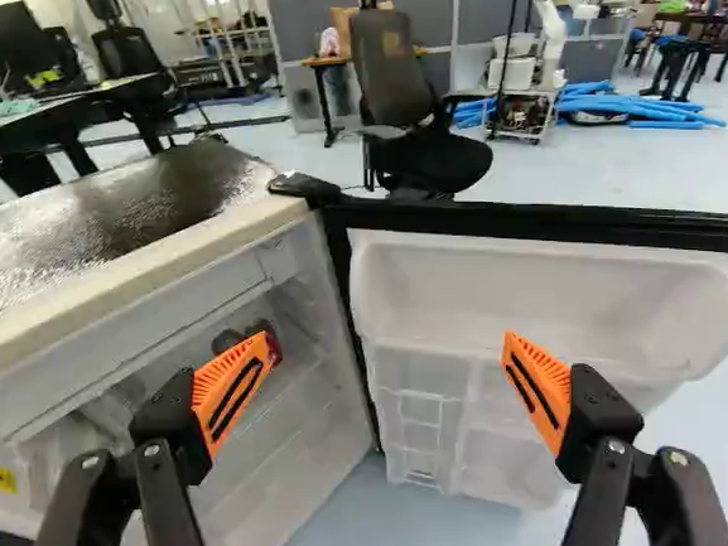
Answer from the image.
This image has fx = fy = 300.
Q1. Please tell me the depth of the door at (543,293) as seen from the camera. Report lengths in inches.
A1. 13.7in

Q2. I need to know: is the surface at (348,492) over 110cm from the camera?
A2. nope

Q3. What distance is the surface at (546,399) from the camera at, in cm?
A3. 12.6cm

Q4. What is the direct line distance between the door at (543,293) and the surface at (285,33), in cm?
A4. 344.0cm

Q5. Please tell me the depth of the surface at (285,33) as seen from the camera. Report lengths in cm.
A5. 280.0cm

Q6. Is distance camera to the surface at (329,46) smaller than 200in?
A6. yep

